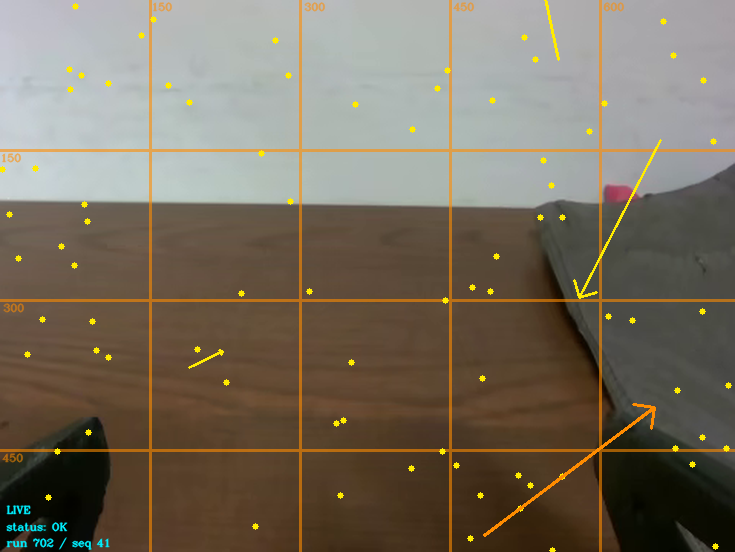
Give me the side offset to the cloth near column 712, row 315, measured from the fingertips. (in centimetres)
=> Right: 28.4 cm.
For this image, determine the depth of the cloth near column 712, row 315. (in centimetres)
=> Approx. 38.5 cm.
